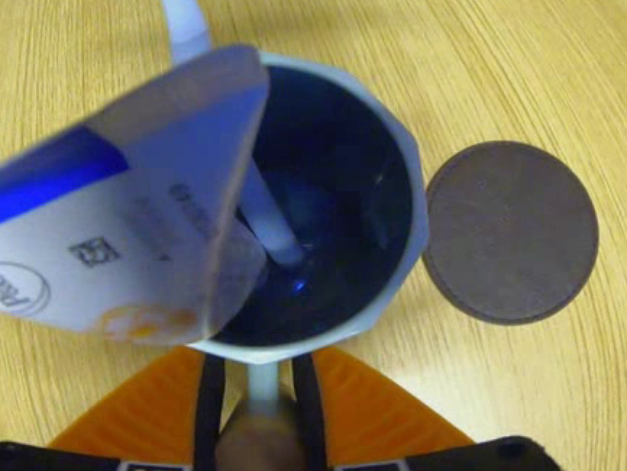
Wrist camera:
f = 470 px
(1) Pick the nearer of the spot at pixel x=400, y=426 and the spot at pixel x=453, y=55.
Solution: the spot at pixel x=400, y=426
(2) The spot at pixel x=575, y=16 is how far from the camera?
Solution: 0.298 meters
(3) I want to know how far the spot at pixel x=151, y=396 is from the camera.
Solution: 0.106 meters
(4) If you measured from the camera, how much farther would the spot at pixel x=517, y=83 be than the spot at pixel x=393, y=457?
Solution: 0.201 meters
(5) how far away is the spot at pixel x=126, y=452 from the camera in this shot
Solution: 0.082 meters
